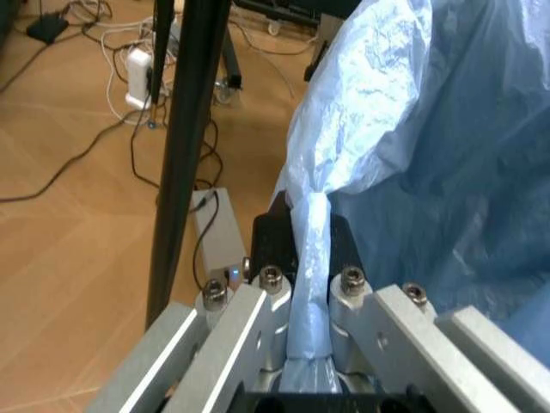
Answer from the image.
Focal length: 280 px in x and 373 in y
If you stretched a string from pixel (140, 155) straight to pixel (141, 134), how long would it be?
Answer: Roughly 89 millimeters.
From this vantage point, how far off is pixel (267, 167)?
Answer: Roughly 1240 millimeters.
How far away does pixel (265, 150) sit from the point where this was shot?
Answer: Roughly 1297 millimeters.
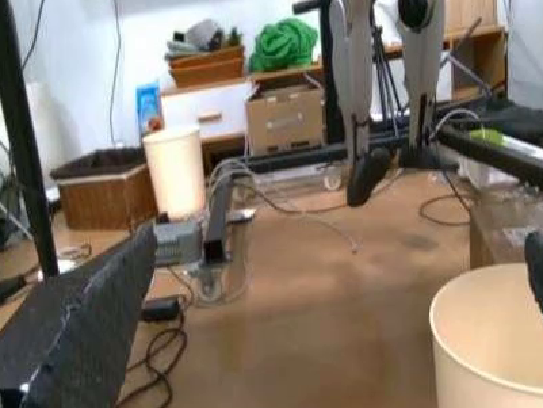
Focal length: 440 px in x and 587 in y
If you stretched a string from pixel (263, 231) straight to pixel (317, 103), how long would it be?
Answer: Roughly 660 millimeters.
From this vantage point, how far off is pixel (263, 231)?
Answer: Roughly 1632 millimeters.
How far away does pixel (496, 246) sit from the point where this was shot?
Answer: Roughly 726 millimeters.
